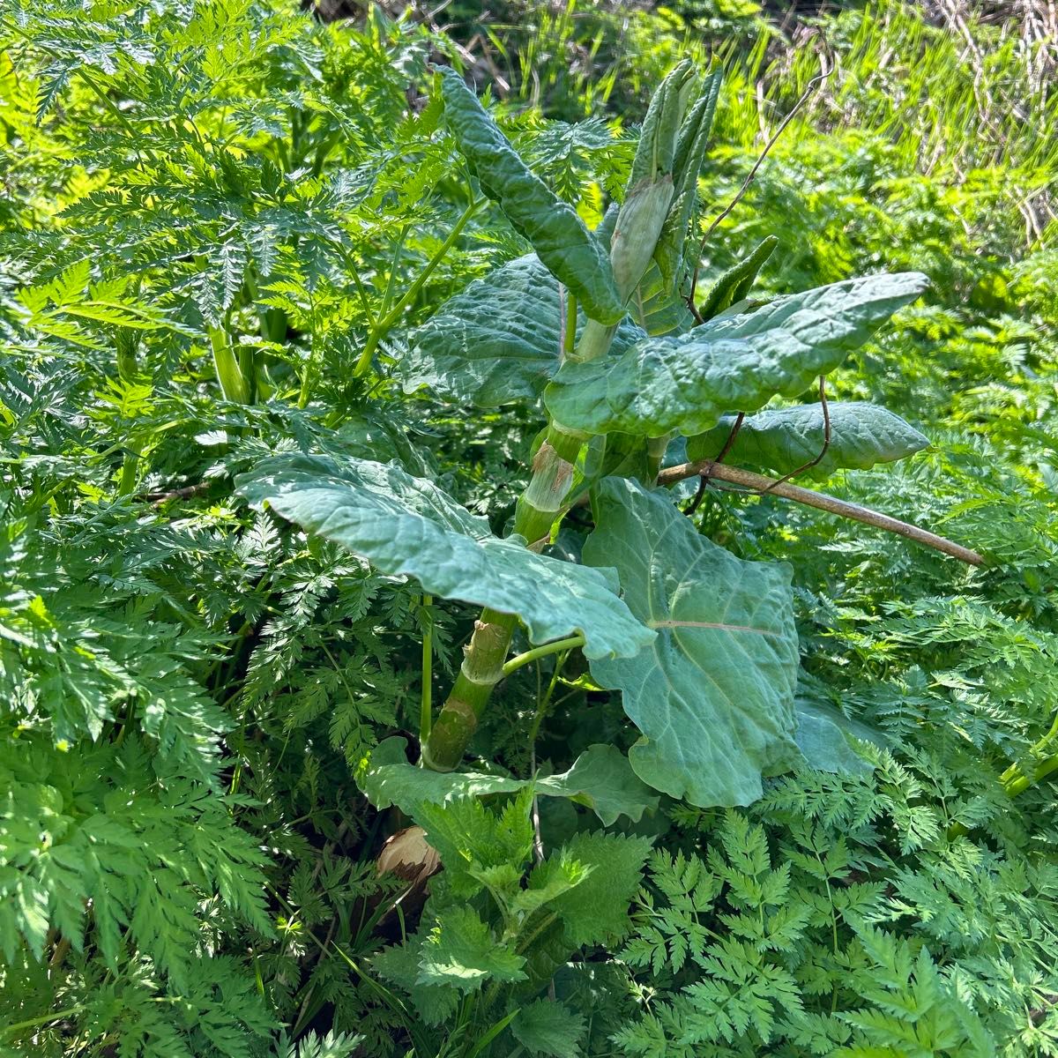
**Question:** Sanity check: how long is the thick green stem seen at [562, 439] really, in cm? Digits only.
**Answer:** 50.2

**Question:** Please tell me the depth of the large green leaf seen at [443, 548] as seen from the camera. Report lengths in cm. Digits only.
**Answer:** 77.8

